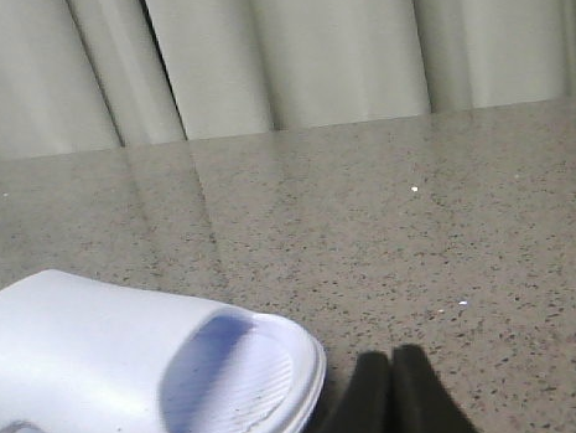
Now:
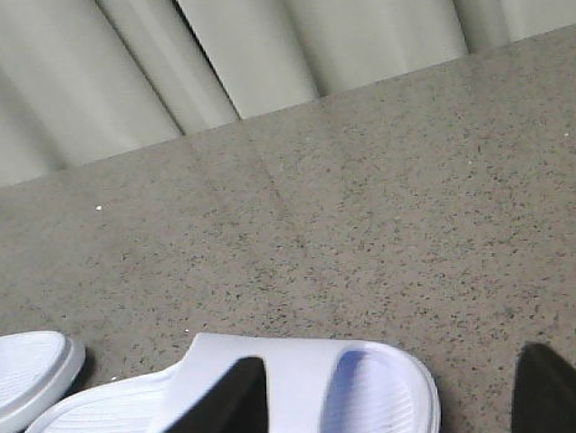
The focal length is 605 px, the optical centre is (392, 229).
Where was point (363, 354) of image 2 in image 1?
[249, 326]
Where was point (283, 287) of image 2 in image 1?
[180, 274]
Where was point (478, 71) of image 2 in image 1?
[438, 125]
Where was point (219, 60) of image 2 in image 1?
[178, 73]
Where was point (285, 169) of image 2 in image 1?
[219, 180]
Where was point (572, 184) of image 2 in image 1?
[517, 213]
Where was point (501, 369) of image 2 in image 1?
hidden
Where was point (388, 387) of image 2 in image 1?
[268, 360]
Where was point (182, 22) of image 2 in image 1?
[148, 30]
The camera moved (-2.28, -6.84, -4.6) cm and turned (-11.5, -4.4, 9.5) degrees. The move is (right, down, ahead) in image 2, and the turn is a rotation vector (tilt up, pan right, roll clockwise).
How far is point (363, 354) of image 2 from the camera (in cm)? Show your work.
Match in image 1: (249, 326)
Lens distortion: small
Corrected for the turn = (249, 326) rotated by (11.5, 4.4, -9.5) degrees = (306, 222)
Disparity in y = 222 - 354 = -132 px
Pixels from centre = 222 - 229 = -7 px
Depth = (focal length * move down - pixels from centre * move ahead) / disparity = (605 * (-6.84) - (-7) * (-4.6)) / (-132) = (-4138.2 - 32.2) / (-132) = -4170.4 / (-132) = 31.6 cm
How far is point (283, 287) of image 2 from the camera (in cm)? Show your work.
Match in image 1: (180, 274)
Lens distortion: small
Corrected for the turn = (180, 274) rotated by (11.5, 4.4, -9.5) degrees = (231, 183)
Disparity in y = 183 - 287 = -104 px
Pixels from centre = 183 - 229 = -46 px
Depth = (focal length * move down - pixels from centre * move ahead) / disparity = (605 * (-6.84) - (-46) * (-4.6)) / (-104) = (-4138.2 - 211.6) / (-104) = -4349.8 / (-104) = 41.8 cm
